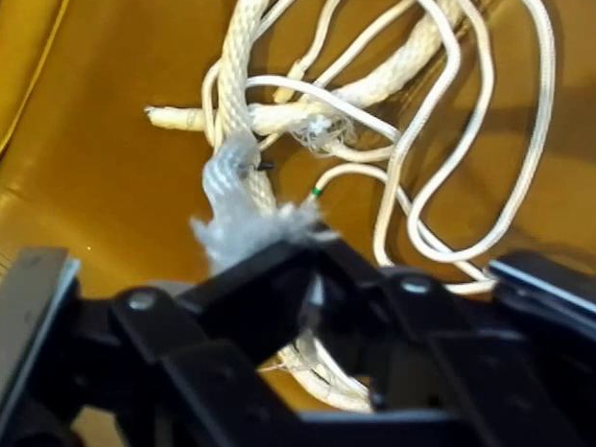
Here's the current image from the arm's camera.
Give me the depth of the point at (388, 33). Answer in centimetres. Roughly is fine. In camera coordinates, the point at (388, 33) has a depth of 42 cm.
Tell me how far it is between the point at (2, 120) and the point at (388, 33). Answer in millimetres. The 3D distance between the point at (2, 120) and the point at (388, 33) comes to 284 mm.
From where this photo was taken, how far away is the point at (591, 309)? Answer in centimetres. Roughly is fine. From the viewpoint of this photo, the point at (591, 309) is 13 cm away.
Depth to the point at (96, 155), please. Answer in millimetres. In this image, the depth of the point at (96, 155) is roughly 493 mm.
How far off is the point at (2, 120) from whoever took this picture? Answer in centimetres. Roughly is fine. From the viewpoint of this photo, the point at (2, 120) is 50 cm away.
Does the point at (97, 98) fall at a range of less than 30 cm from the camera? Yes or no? No.
